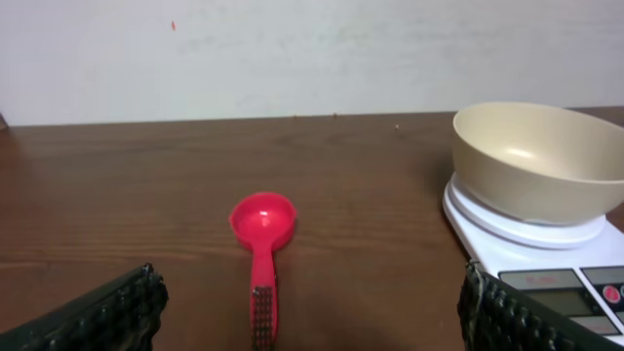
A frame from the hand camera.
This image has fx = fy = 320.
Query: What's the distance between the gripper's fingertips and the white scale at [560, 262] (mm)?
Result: 283
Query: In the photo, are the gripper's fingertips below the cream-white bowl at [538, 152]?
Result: yes
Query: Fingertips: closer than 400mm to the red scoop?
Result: yes
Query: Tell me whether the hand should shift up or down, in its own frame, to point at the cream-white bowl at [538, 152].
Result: down
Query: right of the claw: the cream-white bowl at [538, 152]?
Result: yes
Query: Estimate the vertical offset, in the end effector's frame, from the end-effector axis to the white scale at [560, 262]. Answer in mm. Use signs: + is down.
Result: 116
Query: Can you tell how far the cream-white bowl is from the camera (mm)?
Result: 369
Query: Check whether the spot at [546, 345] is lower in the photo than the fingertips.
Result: yes
